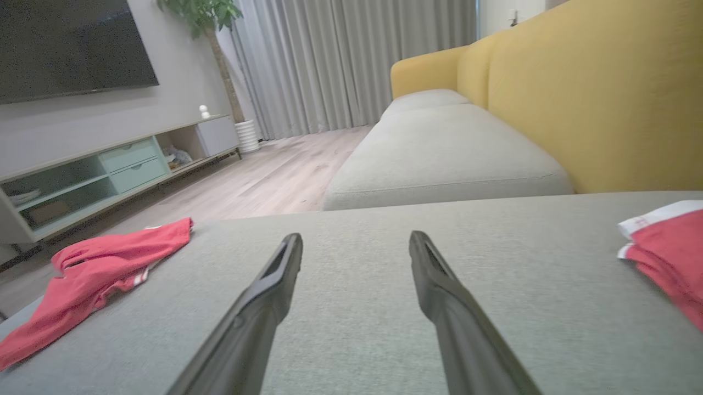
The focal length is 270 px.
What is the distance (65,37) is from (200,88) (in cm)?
132.6

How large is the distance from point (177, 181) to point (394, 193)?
273.5 cm

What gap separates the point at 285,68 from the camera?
352.9 centimetres

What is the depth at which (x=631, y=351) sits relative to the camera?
16.4 centimetres

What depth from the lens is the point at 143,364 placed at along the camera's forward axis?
23.2 cm

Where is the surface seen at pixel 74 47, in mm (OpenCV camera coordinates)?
(-1929, -1198, 1751)

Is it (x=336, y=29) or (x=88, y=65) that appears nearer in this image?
(x=88, y=65)

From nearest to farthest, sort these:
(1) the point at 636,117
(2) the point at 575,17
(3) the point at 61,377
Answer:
(3) the point at 61,377
(1) the point at 636,117
(2) the point at 575,17

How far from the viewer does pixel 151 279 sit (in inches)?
13.90

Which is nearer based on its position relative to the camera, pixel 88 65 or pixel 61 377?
pixel 61 377

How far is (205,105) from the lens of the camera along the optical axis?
119.31 inches

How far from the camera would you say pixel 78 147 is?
6.139 feet

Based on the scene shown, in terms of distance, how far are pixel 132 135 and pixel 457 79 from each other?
112.21 inches

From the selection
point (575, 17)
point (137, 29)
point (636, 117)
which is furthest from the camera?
point (137, 29)

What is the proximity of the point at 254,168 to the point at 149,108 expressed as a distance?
1068mm

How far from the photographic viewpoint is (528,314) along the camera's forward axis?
20.1 cm

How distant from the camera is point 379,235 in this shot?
34.0 cm

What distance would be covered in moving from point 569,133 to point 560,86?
0.130 metres

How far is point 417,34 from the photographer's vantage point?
3064 mm

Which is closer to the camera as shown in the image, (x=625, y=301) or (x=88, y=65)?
(x=625, y=301)

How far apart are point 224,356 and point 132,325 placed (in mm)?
309

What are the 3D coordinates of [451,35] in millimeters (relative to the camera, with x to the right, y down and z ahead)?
(1127, -2079, 3006)

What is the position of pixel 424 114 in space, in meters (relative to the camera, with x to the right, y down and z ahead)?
(0.332, -0.480, 1.230)
